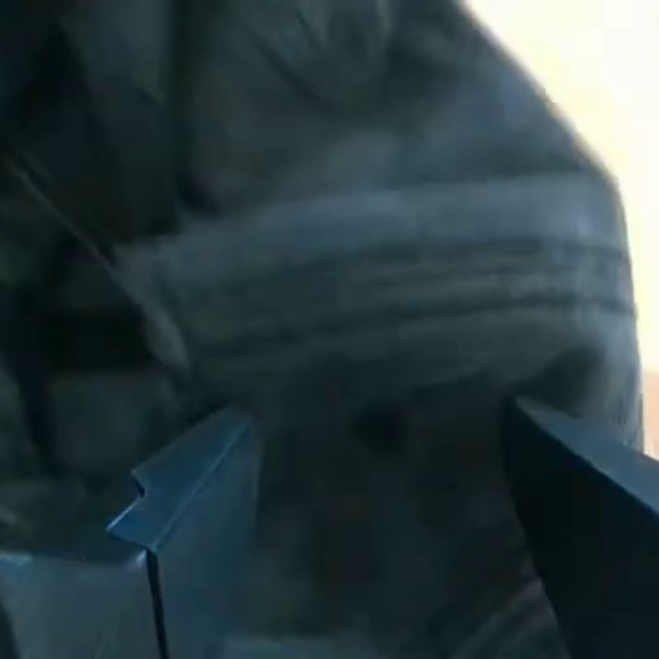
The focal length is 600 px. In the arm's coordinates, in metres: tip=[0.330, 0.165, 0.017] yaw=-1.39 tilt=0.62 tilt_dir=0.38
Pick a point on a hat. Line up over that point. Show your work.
Hat: at (378, 312)
Where the gripper would land: (398, 438)
Gap right in the picture ≈ -0.003 m
Gap up in the picture ≈ 0.024 m
Picture right, in the arm's axes = (cos(yaw), sin(yaw)) = (cos(-1.39), sin(-1.39)) = (0.180, -0.984)
Picture up, in the arm's axes = (-sin(yaw), cos(yaw)) = (0.984, 0.180)
Move = gap right × picture right + gap up × picture up = -0.003 × (0.180, -0.984) + 0.024 × (0.984, 0.180) = (0.023, 0.007) m
Goal = tip + move = (0.330, 0.165) + (0.023, 0.007) = (0.353, 0.172) m
Distance to move = √(0.023² + 0.007²) = 0.024 m
Already lined up (within 0.02 m)? 0.024 ≥ 0.02, so no
